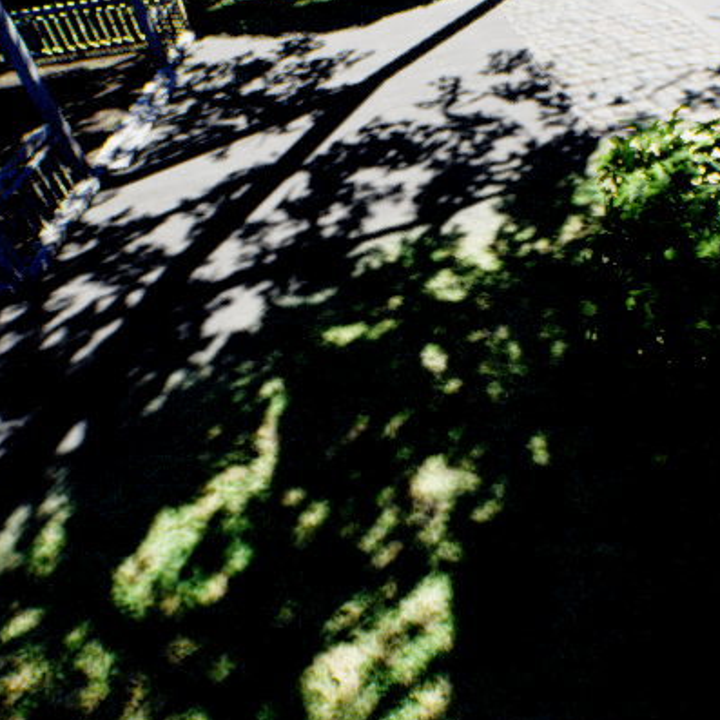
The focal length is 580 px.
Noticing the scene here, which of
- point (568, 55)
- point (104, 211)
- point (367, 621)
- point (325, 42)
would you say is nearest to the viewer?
point (367, 621)

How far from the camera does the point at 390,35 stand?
12473mm

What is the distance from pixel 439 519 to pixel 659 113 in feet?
23.3

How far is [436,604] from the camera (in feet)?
13.5

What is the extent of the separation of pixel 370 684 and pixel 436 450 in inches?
67.8

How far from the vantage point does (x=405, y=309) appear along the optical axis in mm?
6153

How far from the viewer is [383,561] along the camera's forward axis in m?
4.38

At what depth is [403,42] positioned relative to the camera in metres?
12.0

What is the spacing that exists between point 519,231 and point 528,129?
2689 mm

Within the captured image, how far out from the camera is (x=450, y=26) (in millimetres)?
12293

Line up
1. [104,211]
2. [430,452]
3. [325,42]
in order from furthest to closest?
[325,42] → [104,211] → [430,452]

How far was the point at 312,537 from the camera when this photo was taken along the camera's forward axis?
15.2 feet

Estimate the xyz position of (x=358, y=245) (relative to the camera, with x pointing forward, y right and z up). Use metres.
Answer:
(7.10, 0.00, 1.43)

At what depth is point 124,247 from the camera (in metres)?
8.03

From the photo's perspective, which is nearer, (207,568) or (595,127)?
(207,568)

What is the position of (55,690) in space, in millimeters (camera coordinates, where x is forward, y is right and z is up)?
(4303, -1959, -2127)

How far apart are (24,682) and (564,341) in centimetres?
487

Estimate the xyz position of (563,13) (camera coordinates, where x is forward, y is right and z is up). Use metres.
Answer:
(11.60, 4.46, 7.60)

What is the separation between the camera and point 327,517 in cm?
471

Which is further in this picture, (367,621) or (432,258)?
(432,258)

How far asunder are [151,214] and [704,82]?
881 cm

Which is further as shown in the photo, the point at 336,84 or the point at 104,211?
the point at 336,84

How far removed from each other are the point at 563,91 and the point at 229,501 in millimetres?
8281
